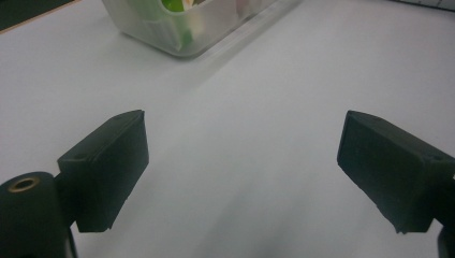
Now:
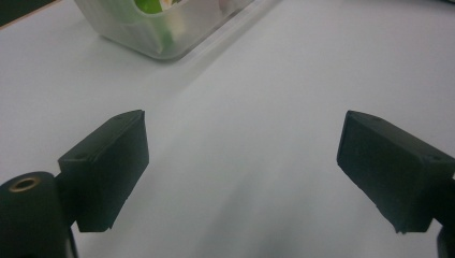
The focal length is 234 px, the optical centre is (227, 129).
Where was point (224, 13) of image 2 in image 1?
[240, 16]
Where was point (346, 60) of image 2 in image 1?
[356, 66]
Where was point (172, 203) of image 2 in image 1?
[187, 188]
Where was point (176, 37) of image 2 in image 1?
[195, 35]
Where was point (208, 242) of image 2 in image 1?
[221, 225]
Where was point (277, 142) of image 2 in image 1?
[288, 137]
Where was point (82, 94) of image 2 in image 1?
[102, 84]
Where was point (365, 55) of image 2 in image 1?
[374, 62]
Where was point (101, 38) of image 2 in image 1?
[122, 34]
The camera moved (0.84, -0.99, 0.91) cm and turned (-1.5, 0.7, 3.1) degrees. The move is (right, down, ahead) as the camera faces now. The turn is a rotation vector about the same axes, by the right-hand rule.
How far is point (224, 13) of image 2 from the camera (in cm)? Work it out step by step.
Match in image 1: (240, 16)
Lens distortion: small
With the camera's turn undone = (240, 16) rotated by (1.5, -0.7, -3.1) degrees = (231, 8)
Shift in x = 231 - 224 = 7 px, too small to triangulate
Estimated depth ≈ 25.6 cm
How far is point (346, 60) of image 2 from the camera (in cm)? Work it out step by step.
Match in image 1: (356, 66)
Lens distortion: small
With the camera's turn undone = (356, 66) rotated by (1.5, -0.7, -3.1) degrees = (350, 53)
Shift in y = 53 - 60 = -7 px, too small to triangulate
Estimated depth ≈ 21.3 cm
